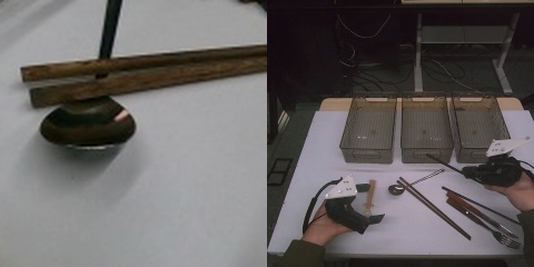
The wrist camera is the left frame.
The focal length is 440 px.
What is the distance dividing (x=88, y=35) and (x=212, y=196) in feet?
0.364

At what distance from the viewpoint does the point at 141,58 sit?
20.9 cm

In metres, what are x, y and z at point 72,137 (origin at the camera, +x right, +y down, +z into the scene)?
(-0.021, 0.002, 0.159)

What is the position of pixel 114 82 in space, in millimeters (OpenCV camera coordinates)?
(-8, -23, 198)

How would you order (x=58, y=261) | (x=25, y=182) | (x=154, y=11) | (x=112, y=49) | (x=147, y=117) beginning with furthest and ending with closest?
(x=154, y=11), (x=112, y=49), (x=147, y=117), (x=25, y=182), (x=58, y=261)

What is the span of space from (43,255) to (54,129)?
0.046 meters

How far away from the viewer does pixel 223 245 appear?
0.153 m

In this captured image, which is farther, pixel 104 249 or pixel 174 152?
pixel 174 152

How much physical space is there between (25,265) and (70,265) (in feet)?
0.047

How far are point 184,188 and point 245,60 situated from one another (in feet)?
0.274

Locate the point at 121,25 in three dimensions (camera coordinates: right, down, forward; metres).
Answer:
(-0.006, -0.058, 0.239)

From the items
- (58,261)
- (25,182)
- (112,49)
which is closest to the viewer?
(58,261)

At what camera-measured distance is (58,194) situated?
16.3 cm

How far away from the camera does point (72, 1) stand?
251 millimetres

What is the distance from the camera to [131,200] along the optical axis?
16.3cm

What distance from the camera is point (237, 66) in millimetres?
213

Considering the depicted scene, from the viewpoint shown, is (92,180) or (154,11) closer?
(92,180)

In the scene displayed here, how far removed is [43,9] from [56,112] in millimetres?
88

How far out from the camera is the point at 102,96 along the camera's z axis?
197mm

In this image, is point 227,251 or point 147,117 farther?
point 147,117

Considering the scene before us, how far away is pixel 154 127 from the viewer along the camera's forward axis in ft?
0.621

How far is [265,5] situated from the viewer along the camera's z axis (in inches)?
10.25
